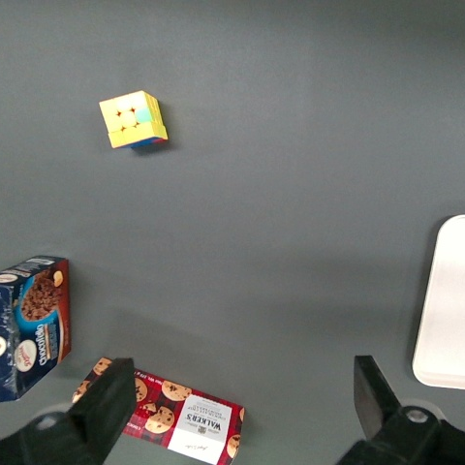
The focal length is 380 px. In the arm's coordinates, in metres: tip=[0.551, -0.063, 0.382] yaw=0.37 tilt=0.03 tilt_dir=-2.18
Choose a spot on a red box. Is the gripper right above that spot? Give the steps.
Red box: at (177, 414)
Going straight down, the gripper lands at: (266, 225)
Error right in the image ≈ -0.129 m
Error up in the image ≈ -0.264 m
Image right, in the arm's axes = (cos(yaw), sin(yaw)) = (cos(0.37), sin(0.37)) = (0.932, 0.362)
Image up, in the arm's axes = (-sin(yaw), cos(yaw)) = (-0.362, 0.932)
Move = error right · image right + error up · image up = -0.129 · (0.932, 0.362) + (-0.264) · (-0.362, 0.932) = (-0.025, -0.293) m
Goal = tip + move = (0.551, -0.063) + (-0.025, -0.293) = (0.526, -0.356) m
Length of the move = √((-0.025)² + (-0.293)²) = 0.294 m
Lined up (within 0.02 m)? 0.294 ≥ 0.02, so no
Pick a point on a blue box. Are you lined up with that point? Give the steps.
Blue box: at (23, 327)
Going straight down, the gripper lands at: (266, 225)
Error right in the image ≈ -0.315 m
Error up in the image ≈ -0.119 m
Image right, in the arm's axes = (cos(yaw), sin(yaw)) = (cos(0.37), sin(0.37)) = (0.932, 0.362)
Image up, in the arm's axes = (-sin(yaw), cos(yaw)) = (-0.362, 0.932)
Move = error right · image right + error up · image up = -0.315 · (0.932, 0.362) + (-0.119) · (-0.362, 0.932) = (-0.251, -0.225) m
Goal = tip + move = (0.551, -0.063) + (-0.251, -0.225) = (0.300, -0.288) m
Length of the move = √((-0.251)² + (-0.225)²) = 0.337 m
Lined up (within 0.02 m)? 0.337 ≥ 0.02, so no
